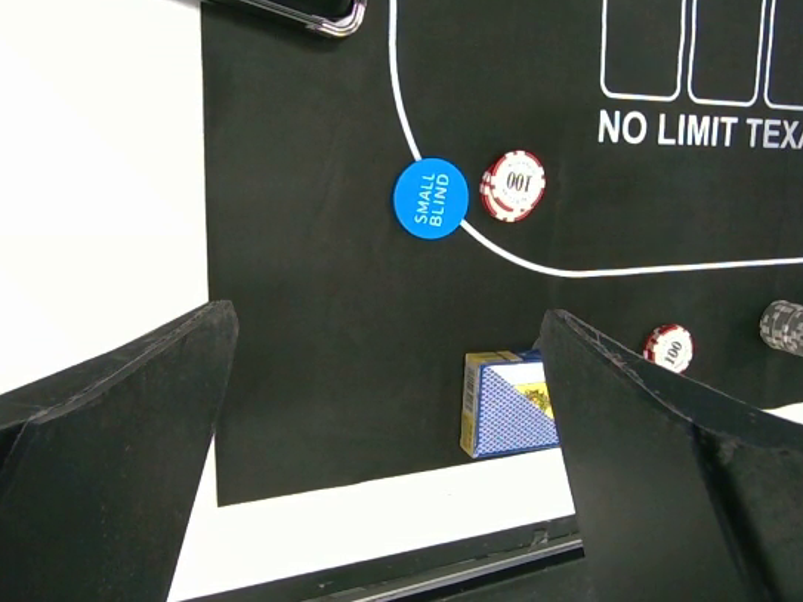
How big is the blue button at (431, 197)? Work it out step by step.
True size ≈ 4.9 cm
Opposite edges: (431, 159), (431, 238)
Apparent size = 238 - 159 = 79 px
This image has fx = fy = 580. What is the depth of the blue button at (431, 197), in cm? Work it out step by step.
Depth = focal length × true size / apparent size = 580 × 4.9 / 79 = 36.0 cm
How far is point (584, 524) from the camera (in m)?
0.115
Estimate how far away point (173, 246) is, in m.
0.319
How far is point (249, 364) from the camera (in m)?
0.343
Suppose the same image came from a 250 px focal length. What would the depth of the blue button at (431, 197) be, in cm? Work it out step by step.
Depth = focal length × true size / apparent size = 250 × 4.9 / 79 = 15.5 cm
